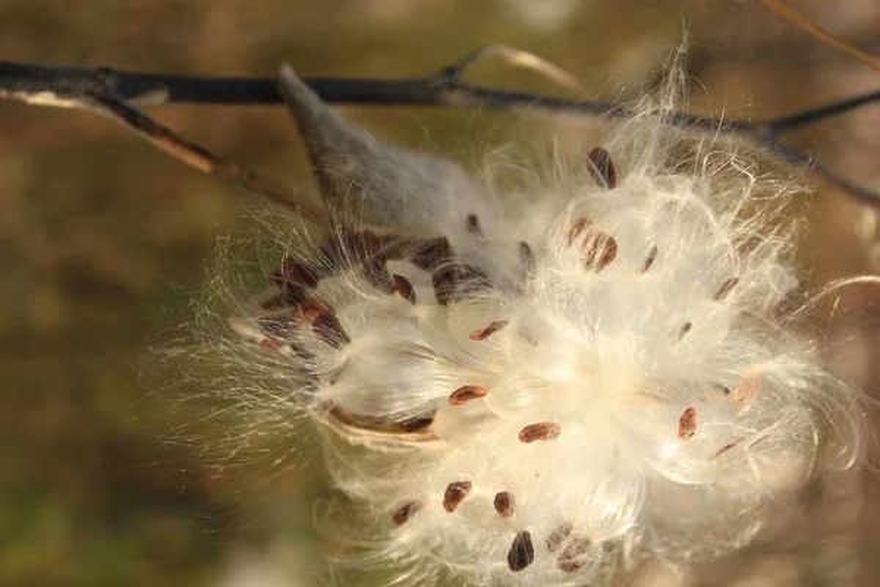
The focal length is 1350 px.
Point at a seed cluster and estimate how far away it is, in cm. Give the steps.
Pixel: (547, 358)
Opposite edges: (266, 297), (855, 429)
Size in pixels = √((855 − 266)² + (429 − 297)²) = 604 px
Physical size ≈ 9.1 cm
Distance from the camera = focal length × physical size ÷ size in pixels = 1350 × 9.1 ÷ 604 = 20.3 cm
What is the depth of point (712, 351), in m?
0.201
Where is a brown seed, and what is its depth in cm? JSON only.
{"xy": [458, 281], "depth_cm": 20.1}
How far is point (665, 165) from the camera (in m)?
0.211
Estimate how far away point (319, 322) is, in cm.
19.9
